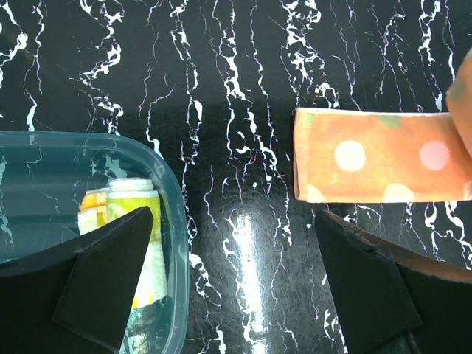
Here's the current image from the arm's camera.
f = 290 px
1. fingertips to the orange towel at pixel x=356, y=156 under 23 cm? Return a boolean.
False
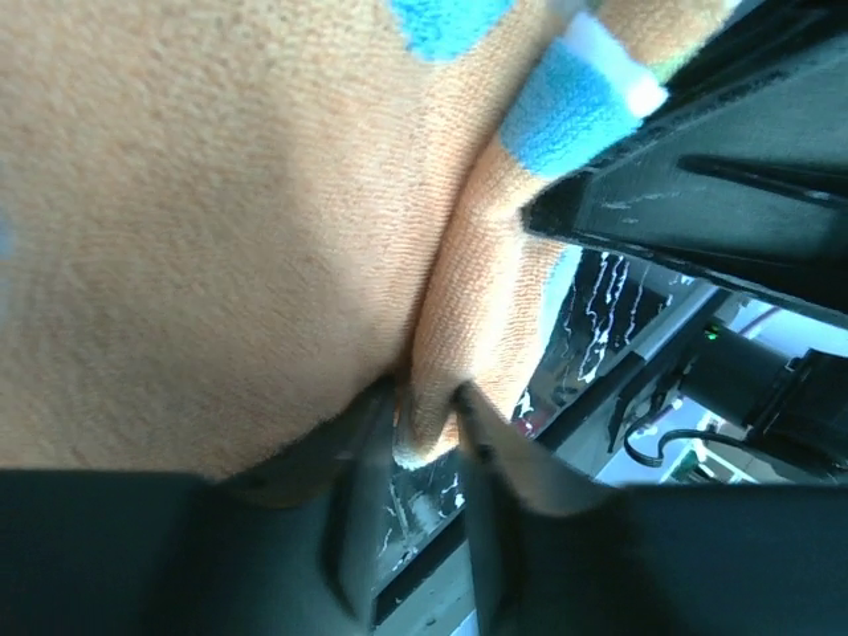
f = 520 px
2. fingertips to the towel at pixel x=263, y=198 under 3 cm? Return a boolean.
False
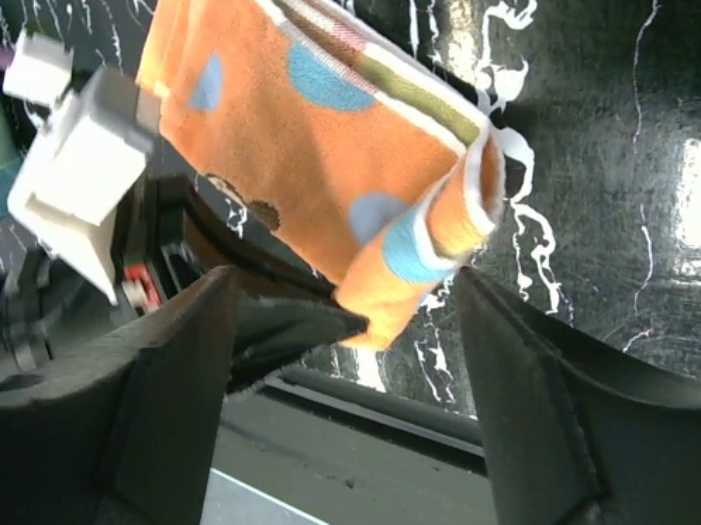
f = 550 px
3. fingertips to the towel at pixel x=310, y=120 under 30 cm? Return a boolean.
True
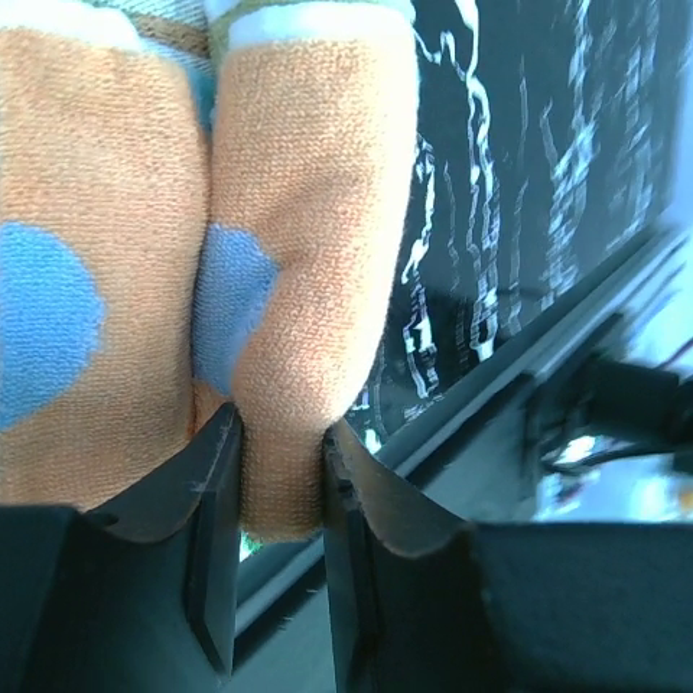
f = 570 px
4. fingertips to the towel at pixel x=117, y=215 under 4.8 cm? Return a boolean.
False
